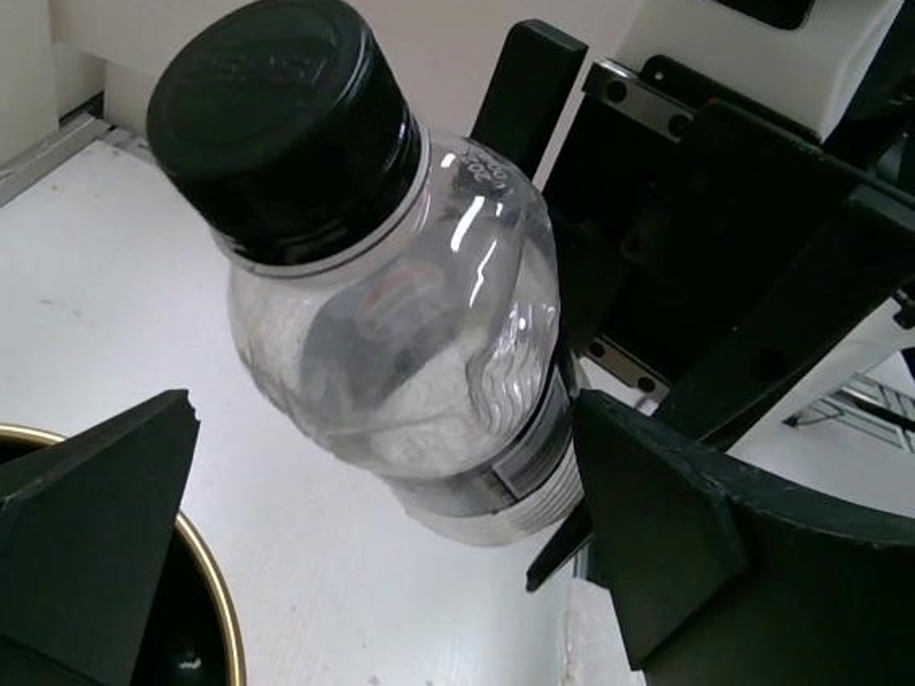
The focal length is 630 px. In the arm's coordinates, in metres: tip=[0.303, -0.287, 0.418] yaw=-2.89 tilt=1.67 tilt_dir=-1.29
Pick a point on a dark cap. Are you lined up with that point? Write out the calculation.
Dark cap: pixel (282, 131)
Where the gripper would land, going straight down: (379, 402)
Gap right in the picture ≈ -0.031 m
Gap up in the picture ≈ -0.032 m, ignoring height (the point only appears above the landing spot because of the viewpoint)
Picture right, in the arm's axes = (cos(yaw), sin(yaw)) = (cos(-2.89), sin(-2.89)) = (-0.969, -0.249)
Picture up, in the arm's axes = (-sin(yaw), cos(yaw)) = (0.249, -0.969)
Move = gap right × picture right + gap up × picture up = -0.031 × (-0.969, -0.249) + (-0.032) × (0.249, -0.969) = (0.022, 0.039) m
Target = tip + move = (0.303, -0.287) + (0.022, 0.039) = (0.325, -0.248) m
Distance to move = √(0.022² + 0.039²) = 0.045 m
Lined up (within 0.02 m)? 0.045 ≥ 0.02, so no
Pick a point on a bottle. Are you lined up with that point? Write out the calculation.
Bottle: pixel (387, 243)
Where the gripper would land, going straight down: (379, 402)
Gap right in the picture ≈ -0.015 m
Gap up in the picture ≈ -0.028 m, ignoring height (the point only appears above the landing spot because of the viewpoint)
Picture right, in the arm's axes = (cos(yaw), sin(yaw)) = (cos(-2.89), sin(-2.89)) = (-0.969, -0.249)
Picture up, in the arm's axes = (-sin(yaw), cos(yaw)) = (0.249, -0.969)
Move = gap right × picture right + gap up × picture up = -0.015 × (-0.969, -0.249) + (-0.028) × (0.249, -0.969) = (0.008, 0.031) m
Target = tip + move = (0.303, -0.287) + (0.008, 0.031) = (0.311, -0.256) m
Distance to move = √(0.008² + 0.031²) = 0.032 m
Lined up (within 0.02 m)? 0.032 ≥ 0.02, so no
